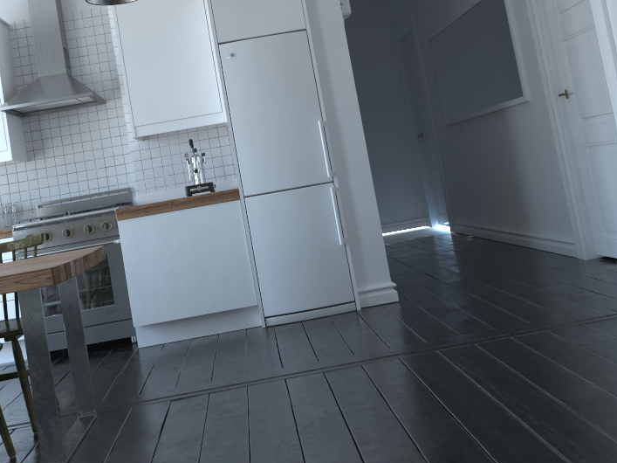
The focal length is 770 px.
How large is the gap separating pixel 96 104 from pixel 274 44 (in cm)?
157

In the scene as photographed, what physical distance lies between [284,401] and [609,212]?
2840mm

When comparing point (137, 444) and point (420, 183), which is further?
point (420, 183)

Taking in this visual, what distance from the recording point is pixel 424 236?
8989 mm

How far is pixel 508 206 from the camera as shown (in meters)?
6.77

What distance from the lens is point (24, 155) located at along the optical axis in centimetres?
548

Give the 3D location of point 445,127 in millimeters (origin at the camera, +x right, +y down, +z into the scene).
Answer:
(1454, -1099, 8182)

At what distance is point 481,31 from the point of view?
253 inches

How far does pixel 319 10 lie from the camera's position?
193 inches

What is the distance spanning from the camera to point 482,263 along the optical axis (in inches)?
237

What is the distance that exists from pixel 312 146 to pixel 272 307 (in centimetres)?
103

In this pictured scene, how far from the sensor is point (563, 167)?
5.40m

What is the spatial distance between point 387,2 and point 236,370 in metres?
6.85

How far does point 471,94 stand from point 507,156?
0.81m

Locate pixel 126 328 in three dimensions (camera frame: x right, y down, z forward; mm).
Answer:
(-1173, 613, 5019)

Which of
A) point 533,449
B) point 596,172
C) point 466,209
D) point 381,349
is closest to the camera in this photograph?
point 533,449

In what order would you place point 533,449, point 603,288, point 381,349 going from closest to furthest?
point 533,449 → point 381,349 → point 603,288

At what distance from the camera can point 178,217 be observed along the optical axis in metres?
4.83

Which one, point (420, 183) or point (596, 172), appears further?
point (420, 183)

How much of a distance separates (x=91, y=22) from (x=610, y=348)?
415cm

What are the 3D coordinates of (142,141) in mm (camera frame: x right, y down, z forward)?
(-1196, -646, 5462)

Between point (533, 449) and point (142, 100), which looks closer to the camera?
point (533, 449)

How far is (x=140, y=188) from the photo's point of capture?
216 inches
